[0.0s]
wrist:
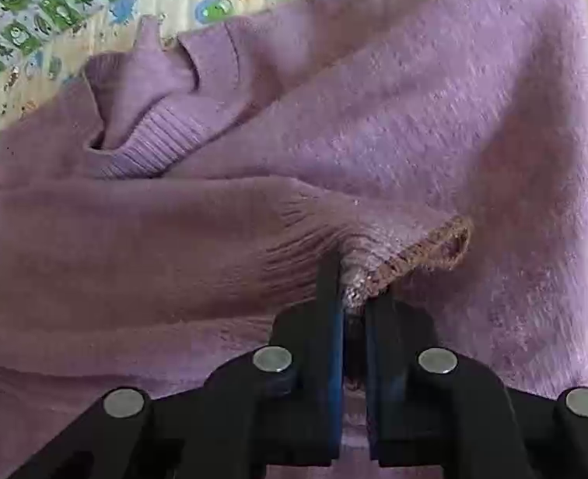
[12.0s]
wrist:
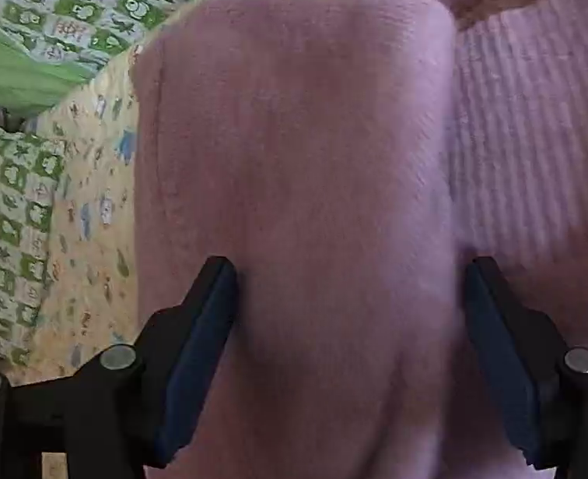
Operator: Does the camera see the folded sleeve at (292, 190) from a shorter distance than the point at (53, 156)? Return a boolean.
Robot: True
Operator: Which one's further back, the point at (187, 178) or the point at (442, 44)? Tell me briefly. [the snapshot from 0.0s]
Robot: It would be the point at (187, 178).
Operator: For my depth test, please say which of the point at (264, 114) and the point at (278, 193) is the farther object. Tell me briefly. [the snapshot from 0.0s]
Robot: The farther one is the point at (264, 114).
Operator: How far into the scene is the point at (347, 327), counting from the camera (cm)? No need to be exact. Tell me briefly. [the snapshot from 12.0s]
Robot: Its depth is about 11cm.
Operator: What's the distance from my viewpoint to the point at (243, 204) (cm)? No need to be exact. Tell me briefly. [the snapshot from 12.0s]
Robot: It's roughly 13cm from the lens.
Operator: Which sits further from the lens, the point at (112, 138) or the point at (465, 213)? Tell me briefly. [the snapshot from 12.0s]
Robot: The point at (112, 138) is the farther one.
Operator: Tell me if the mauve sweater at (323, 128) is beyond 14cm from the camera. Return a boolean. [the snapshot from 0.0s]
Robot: True
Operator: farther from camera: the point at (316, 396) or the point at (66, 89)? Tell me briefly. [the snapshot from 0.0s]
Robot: The point at (66, 89) sits farther back.
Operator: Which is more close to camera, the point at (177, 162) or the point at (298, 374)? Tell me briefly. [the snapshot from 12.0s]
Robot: The point at (298, 374) sits closer.
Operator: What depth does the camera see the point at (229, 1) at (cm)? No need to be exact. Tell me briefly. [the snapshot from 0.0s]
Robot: Maybe 28cm.
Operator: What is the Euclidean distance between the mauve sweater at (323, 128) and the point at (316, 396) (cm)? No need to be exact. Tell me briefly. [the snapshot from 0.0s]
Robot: I'd say 13cm.
